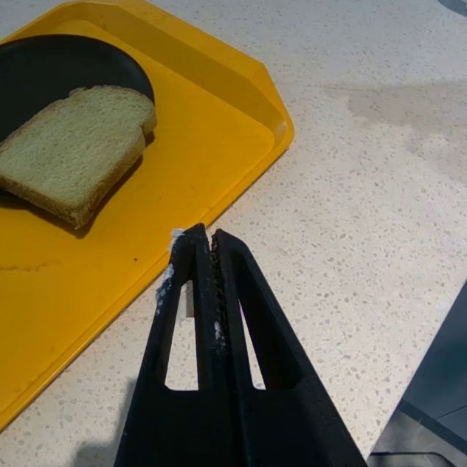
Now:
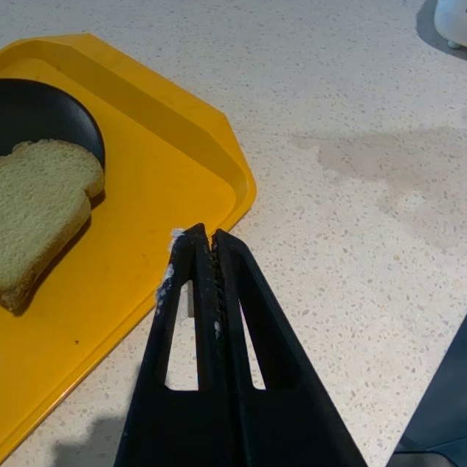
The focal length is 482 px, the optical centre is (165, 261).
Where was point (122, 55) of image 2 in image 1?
[165, 14]
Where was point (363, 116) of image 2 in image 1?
[388, 71]
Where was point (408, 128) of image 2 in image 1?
[430, 80]
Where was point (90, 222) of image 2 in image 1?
[142, 158]
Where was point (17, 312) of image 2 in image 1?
[80, 233]
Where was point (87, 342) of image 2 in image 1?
[145, 260]
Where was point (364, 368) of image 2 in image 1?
[397, 283]
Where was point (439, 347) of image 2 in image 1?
[465, 265]
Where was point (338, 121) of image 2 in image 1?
[365, 74]
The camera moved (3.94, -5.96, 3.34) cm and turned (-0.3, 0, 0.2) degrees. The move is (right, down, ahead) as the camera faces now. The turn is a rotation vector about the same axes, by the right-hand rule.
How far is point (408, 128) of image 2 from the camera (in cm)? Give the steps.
Same point in image 1: (430, 80)
Lens distortion: small
With the camera's turn undone = (430, 80) rotated by (0.3, 0, -0.2) degrees = (430, 76)
Disparity in y = 76 − 128 = -52 px
Pixels from centre = 76 − 261 = -185 px
Depth = (focal length × move down − pixels from centre × move ahead) / disparity = (482 × (-5.96) − (-185) × 3.34) / (-52) = (-2872.72 − (-617.9)) / (-52) = -2254.82 / (-52) = 43.4 cm
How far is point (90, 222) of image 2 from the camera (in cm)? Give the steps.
Same point in image 1: (142, 158)
Lens distortion: small
With the camera's turn undone = (142, 158) rotated by (0.3, 0, -0.2) degrees = (142, 155)
Disparity in y = 155 − 222 = -67 px
Pixels from centre = 155 − 261 = -106 px
Depth = (focal length × move down − pixels from centre × move ahead) / disparity = (482 × (-5.96) − (-106) × 3.34) / (-67) = (-2872.72 − (-354.04)) / (-67) = -2518.68 / (-67) = 37.6 cm
